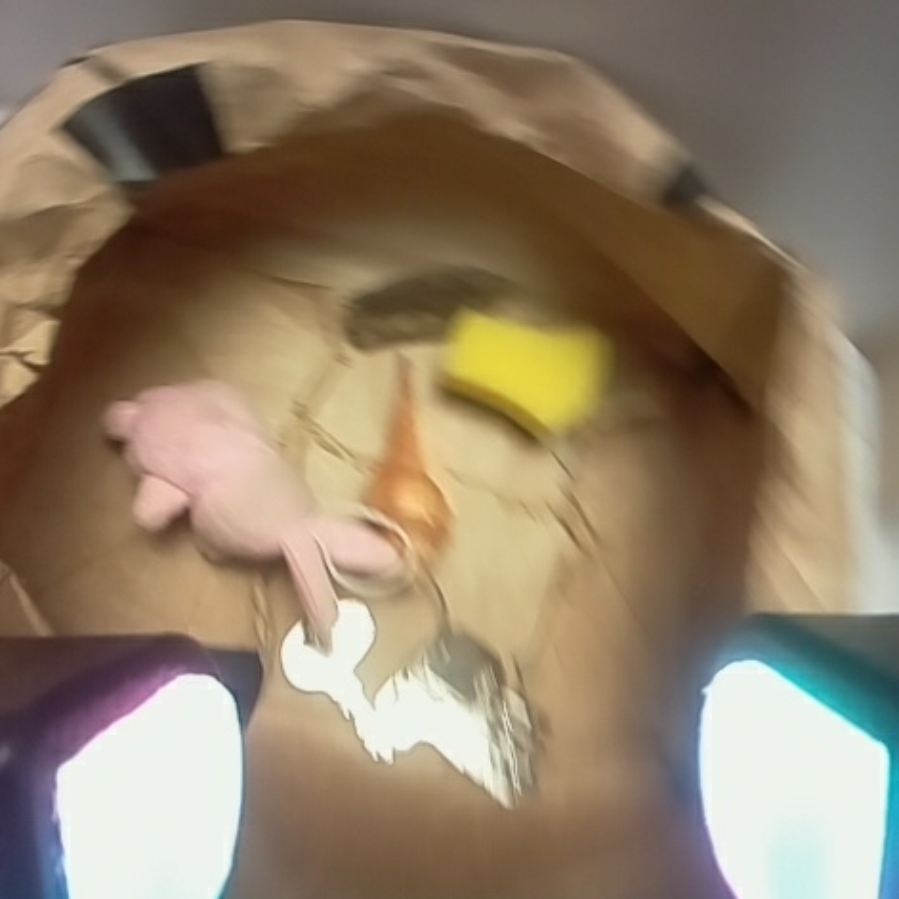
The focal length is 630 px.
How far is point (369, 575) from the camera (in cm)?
20.5
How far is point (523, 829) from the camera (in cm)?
21.6
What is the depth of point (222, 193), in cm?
22.9
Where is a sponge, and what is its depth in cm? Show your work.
Position in the image: (527, 367)
Endpoints: (517, 425), (531, 323)
Size in the image = √((531 - 517)² + (425 - 323)²) = 103 px
Physical size ≈ 3.9 cm
Distance = focal length · physical size / size in the image = 630 · 3.9 / 103 = 23.9 cm
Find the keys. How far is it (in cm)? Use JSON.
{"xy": [426, 705], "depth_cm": 22.0}
